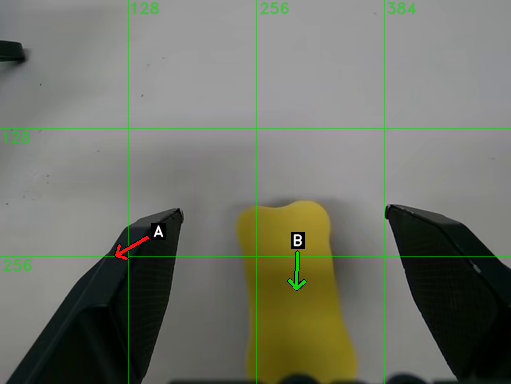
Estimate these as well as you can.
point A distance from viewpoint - 0.068 meters
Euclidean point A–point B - 0.059 meters
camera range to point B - 0.103 meters
